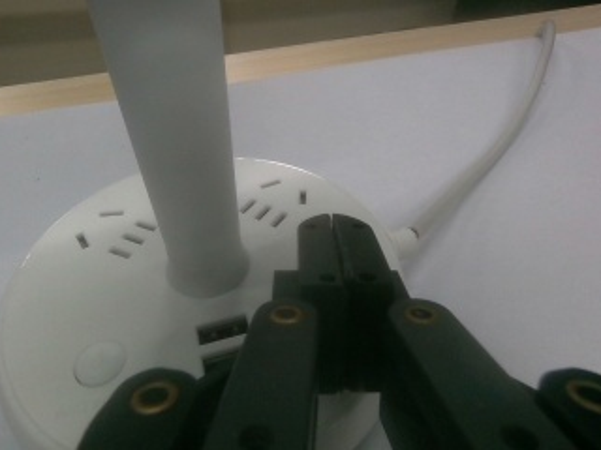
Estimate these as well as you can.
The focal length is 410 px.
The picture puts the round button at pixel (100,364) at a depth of 0.096 m.
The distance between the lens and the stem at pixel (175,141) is 0.081 m.
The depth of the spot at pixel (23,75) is 1.103 m.
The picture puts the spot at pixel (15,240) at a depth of 0.165 m.
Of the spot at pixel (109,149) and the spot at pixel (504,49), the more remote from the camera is the spot at pixel (504,49).
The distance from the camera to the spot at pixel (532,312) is 0.145 m.
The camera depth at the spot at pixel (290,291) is 0.083 m.
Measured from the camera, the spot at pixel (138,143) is 0.083 m away.
